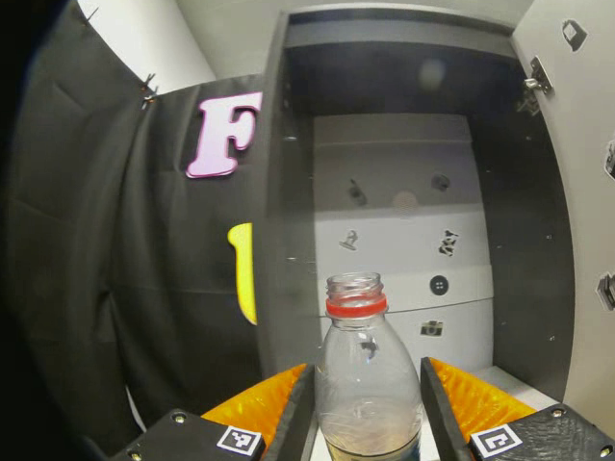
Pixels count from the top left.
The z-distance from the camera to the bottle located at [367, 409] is 11.5 cm.
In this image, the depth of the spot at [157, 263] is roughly 91.5 cm.
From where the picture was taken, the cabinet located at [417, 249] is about 57.1 cm away.
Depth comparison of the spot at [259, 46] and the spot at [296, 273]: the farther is the spot at [259, 46].
